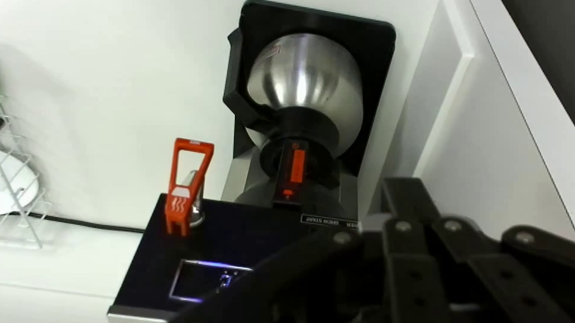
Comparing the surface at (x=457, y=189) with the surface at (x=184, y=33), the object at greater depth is the surface at (x=184, y=33).
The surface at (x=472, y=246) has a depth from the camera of 114 millimetres.
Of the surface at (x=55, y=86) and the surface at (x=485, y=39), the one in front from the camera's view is the surface at (x=485, y=39).
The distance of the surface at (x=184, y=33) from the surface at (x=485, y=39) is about 419 millimetres.
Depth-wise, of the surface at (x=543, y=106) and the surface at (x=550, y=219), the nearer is the surface at (x=550, y=219).
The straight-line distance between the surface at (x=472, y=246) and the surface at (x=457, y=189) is 377 millimetres.
